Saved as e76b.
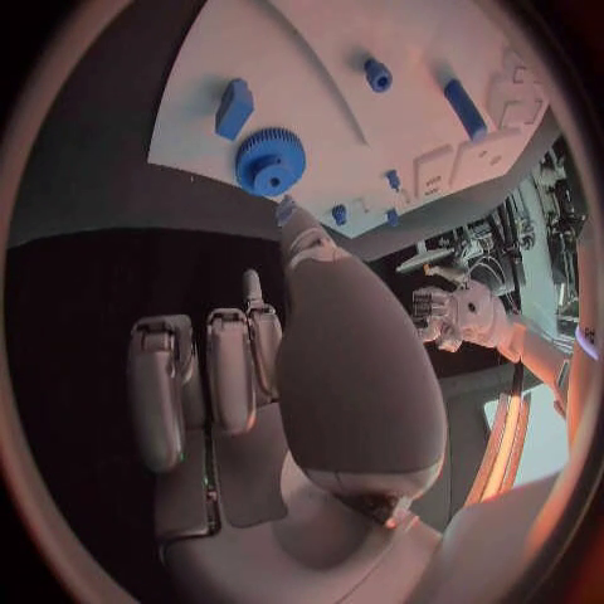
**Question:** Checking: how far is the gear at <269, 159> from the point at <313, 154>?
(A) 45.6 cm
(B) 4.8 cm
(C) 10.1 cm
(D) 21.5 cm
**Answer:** (B)

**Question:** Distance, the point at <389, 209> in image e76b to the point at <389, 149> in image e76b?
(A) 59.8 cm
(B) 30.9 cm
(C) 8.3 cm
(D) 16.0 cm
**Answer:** (D)

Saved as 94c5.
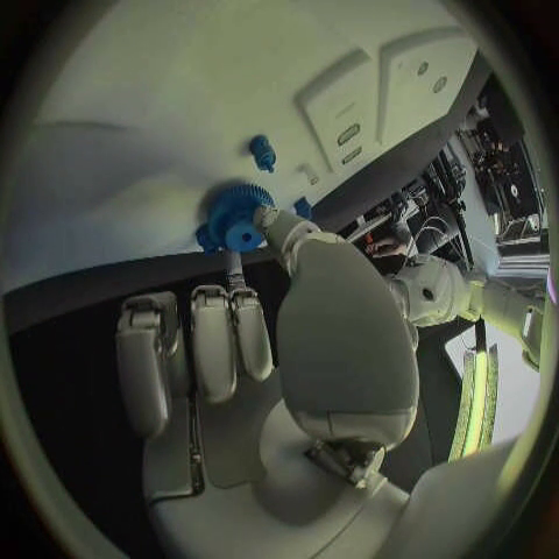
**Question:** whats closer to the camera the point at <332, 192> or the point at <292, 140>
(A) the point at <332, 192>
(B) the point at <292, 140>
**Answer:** (B)

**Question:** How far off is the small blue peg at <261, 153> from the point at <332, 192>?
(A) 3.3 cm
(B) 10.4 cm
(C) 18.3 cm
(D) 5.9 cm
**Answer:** (C)

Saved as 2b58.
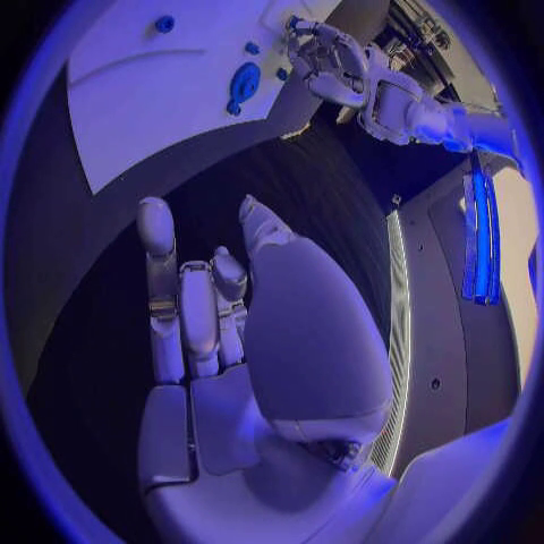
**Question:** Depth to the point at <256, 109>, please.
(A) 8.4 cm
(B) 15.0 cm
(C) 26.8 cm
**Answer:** (C)

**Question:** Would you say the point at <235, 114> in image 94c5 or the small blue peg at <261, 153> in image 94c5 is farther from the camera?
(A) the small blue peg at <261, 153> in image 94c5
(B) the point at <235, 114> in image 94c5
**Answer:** (A)

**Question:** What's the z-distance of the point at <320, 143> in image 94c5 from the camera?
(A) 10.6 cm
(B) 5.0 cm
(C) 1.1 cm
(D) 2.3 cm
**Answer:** (A)

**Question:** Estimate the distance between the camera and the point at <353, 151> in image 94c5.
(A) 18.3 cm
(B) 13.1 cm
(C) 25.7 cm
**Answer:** (B)

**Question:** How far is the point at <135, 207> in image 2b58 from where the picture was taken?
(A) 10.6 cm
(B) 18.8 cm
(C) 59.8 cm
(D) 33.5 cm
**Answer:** (B)

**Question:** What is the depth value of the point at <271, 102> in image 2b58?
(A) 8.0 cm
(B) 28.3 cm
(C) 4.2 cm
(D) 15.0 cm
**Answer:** (B)

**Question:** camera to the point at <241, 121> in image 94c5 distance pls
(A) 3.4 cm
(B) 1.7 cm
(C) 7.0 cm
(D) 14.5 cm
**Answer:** (C)

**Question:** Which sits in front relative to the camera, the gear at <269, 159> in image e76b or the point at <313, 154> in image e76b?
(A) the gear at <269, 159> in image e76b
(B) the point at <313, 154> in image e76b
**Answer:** (A)

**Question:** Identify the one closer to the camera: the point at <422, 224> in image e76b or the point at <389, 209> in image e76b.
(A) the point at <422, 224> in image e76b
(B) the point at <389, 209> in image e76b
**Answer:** (B)

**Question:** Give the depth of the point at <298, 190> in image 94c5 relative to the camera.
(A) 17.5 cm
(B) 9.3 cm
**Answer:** (A)

